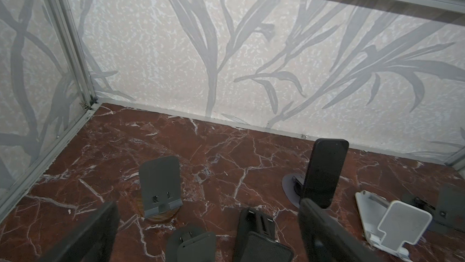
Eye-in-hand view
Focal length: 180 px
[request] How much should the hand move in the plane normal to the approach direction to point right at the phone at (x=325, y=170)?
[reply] right: 23.3 cm, then down: 17.6 cm
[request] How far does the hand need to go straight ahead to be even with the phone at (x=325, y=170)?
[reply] 20.4 cm
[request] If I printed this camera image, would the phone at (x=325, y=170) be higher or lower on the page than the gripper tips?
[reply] higher
